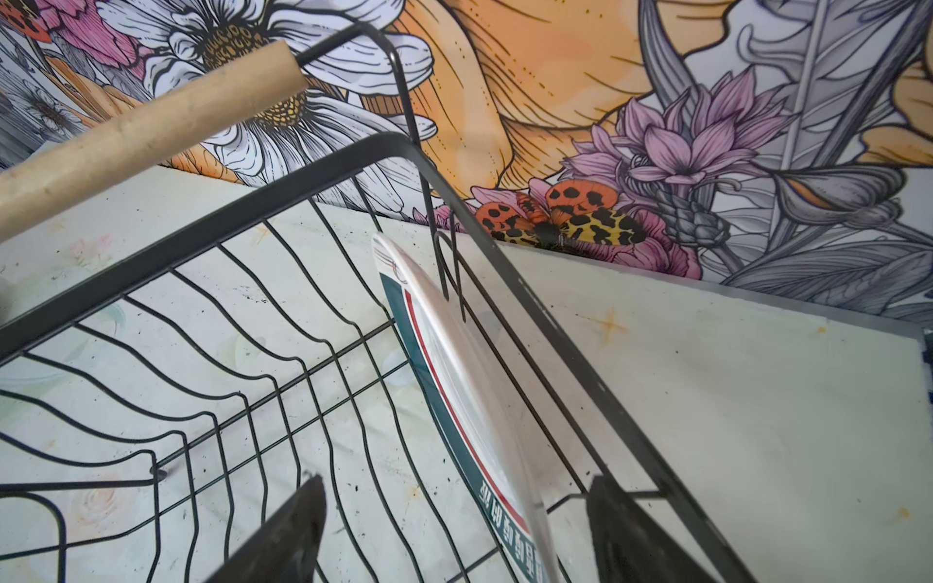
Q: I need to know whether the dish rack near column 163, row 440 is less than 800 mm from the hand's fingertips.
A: yes
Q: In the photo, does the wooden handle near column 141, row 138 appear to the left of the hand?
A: yes
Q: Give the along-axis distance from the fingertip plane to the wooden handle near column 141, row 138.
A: about 89 mm
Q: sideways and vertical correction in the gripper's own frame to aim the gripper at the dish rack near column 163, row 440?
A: left by 260 mm and down by 141 mm
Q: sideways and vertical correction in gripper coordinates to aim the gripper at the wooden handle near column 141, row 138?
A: left by 127 mm and up by 86 mm
